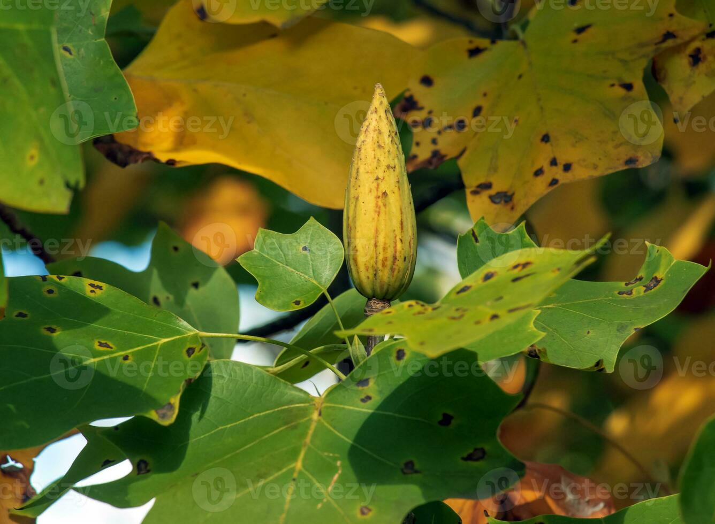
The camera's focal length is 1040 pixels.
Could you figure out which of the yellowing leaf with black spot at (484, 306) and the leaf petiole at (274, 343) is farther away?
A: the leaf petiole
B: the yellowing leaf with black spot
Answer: A: the leaf petiole
